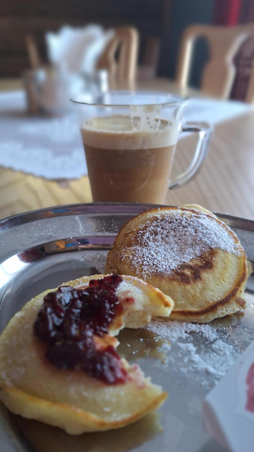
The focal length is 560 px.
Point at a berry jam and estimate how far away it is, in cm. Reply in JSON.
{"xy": [81, 328], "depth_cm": 30.8}
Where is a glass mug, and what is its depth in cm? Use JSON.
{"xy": [135, 145], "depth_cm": 43.9}
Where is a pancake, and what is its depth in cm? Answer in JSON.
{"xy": [184, 260], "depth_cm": 36.7}
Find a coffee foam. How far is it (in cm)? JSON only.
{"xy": [130, 130], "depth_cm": 44.6}
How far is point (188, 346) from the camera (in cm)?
32.9
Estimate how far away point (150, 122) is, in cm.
44.4
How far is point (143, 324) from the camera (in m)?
0.337
